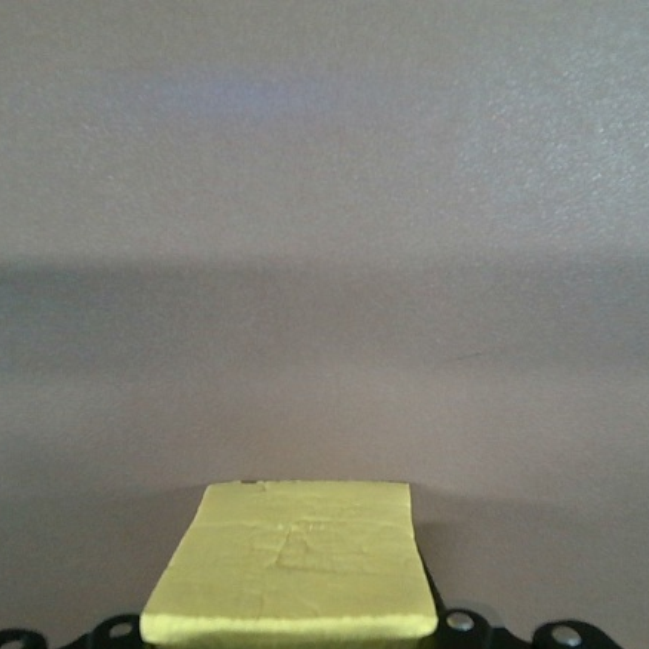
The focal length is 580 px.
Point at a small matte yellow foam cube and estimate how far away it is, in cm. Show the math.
Pixel: (291, 603)
Endpoints: (151, 596), (430, 596)
Apparent size = 430 − 151 = 279 px
Physical size ≈ 5.5 cm
Depth = focal length × physical size / apparent size = 580 × 5.5 / 279 = 11.4 cm
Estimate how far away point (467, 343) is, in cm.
15.4
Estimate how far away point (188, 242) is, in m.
0.149
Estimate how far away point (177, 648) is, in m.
0.105
